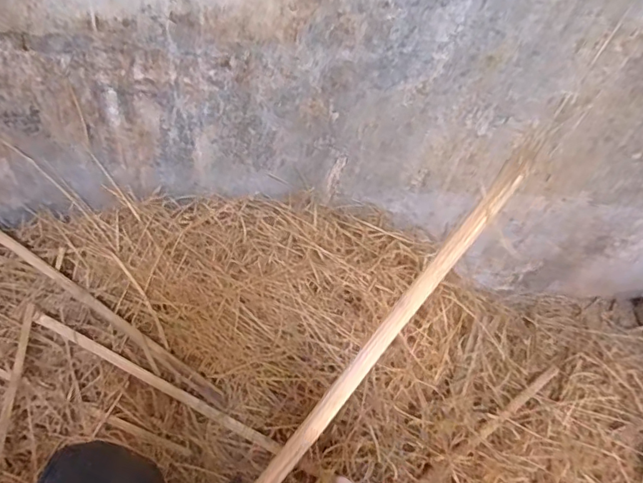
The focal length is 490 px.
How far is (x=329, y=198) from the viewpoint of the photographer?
1003 mm

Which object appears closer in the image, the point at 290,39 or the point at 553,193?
the point at 290,39

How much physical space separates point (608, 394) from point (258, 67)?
3.220ft

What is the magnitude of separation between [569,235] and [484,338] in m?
0.292

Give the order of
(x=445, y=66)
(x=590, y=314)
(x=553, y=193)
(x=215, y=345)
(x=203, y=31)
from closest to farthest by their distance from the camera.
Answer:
(x=203, y=31), (x=445, y=66), (x=215, y=345), (x=553, y=193), (x=590, y=314)

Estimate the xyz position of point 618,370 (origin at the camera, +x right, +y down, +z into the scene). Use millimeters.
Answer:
(642, 289, 1160)

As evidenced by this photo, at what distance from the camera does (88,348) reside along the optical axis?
86.6 cm

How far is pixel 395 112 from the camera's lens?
876mm

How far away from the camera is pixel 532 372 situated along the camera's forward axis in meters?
1.100

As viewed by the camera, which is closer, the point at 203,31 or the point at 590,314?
the point at 203,31

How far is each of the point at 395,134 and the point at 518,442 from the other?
61.5 centimetres

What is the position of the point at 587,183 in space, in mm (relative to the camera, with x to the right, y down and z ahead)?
(491, -104, 1014)

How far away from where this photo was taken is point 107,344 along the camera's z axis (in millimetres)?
880

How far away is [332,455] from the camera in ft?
2.726

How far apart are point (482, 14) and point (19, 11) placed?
67.3cm

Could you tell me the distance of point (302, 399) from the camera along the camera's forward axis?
2.982ft

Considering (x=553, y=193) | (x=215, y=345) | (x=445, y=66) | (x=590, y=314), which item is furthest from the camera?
(x=590, y=314)

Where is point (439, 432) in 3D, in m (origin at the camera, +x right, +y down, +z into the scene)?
(0.206, 0.347, 0.898)

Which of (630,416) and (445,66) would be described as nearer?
(445,66)

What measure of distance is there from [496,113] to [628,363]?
2.240ft

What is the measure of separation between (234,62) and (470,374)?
72.8cm

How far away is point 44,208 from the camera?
0.967 meters

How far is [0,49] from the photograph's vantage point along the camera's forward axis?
735 mm
